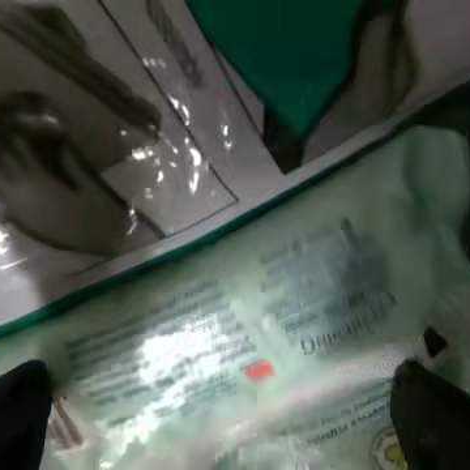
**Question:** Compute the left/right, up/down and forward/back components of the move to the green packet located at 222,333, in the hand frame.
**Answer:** 0.1 inches to the right, 0.6 inches up and 0.0 inches back

